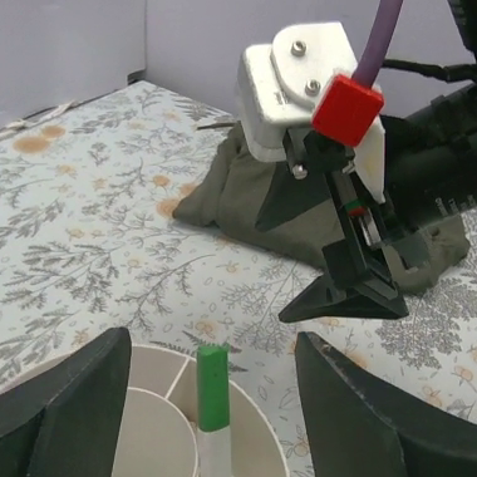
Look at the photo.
[request] Fingertips to the green cap at pixel (214, 357): how far? Answer in centimetres. Round it. Digits only.
[reply] 3
